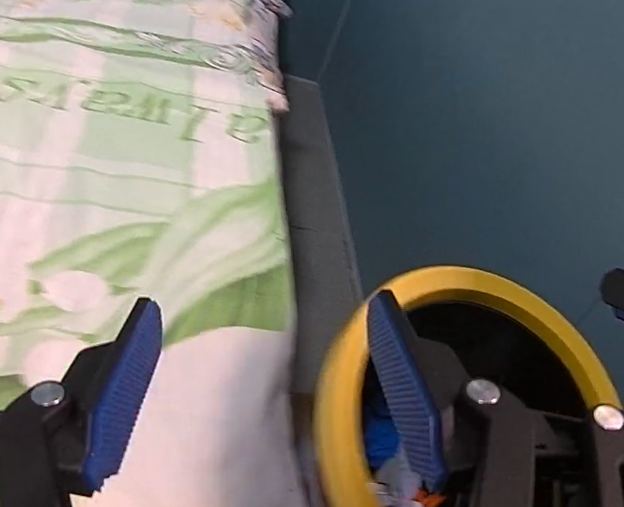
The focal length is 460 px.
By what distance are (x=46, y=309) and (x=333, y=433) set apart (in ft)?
0.706

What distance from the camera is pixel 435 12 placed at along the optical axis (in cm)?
88.9

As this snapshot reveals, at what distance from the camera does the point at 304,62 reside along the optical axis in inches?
68.01

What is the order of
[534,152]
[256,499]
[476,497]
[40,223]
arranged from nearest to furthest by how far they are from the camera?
[476,497] < [256,499] < [40,223] < [534,152]

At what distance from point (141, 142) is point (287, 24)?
1397 millimetres

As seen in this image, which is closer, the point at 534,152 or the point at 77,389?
the point at 77,389

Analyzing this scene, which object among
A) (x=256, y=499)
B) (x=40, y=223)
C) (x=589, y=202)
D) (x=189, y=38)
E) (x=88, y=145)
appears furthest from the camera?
(x=189, y=38)

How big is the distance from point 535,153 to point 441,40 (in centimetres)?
41.9

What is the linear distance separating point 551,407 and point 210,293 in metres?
0.324

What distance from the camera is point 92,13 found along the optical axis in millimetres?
602

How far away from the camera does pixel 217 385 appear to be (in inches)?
11.84

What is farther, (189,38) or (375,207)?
(375,207)

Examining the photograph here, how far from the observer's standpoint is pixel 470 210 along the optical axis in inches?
28.19

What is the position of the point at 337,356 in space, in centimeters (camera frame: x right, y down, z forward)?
(1.6, 6.2, 26.9)

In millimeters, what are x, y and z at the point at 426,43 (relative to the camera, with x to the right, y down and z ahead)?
(271, -465, 927)

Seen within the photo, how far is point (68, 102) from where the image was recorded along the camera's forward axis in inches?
17.37

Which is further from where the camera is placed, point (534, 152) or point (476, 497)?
point (534, 152)

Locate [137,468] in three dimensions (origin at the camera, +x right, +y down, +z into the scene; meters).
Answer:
(-0.101, 0.135, 0.240)

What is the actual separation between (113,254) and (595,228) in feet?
1.671

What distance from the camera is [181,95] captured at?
518 mm

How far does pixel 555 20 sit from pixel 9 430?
72.0cm

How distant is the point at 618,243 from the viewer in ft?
1.388

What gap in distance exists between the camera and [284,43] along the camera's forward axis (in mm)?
1659
